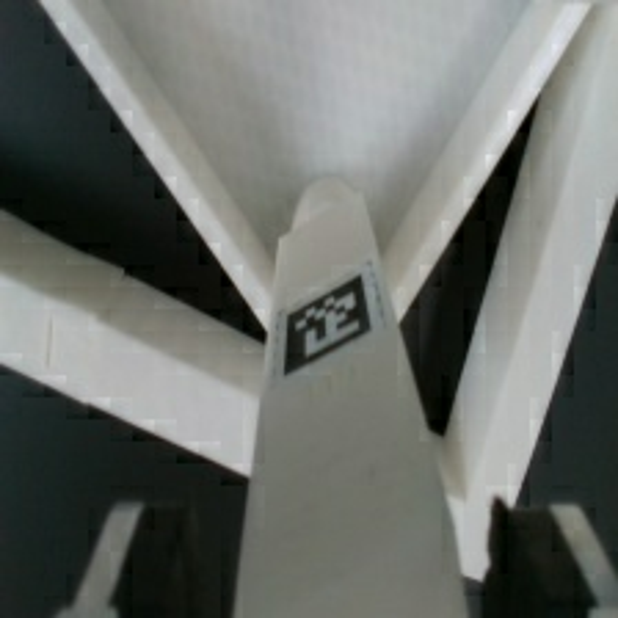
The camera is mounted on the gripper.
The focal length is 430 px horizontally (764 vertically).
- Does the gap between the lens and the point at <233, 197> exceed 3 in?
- Yes.
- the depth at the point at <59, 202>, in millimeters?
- 183 mm.
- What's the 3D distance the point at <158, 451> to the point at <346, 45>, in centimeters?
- 14 cm.
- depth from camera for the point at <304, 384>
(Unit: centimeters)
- 9 cm.
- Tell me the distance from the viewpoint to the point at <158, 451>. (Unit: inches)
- 8 in.
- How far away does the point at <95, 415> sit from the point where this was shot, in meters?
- 0.20 m.
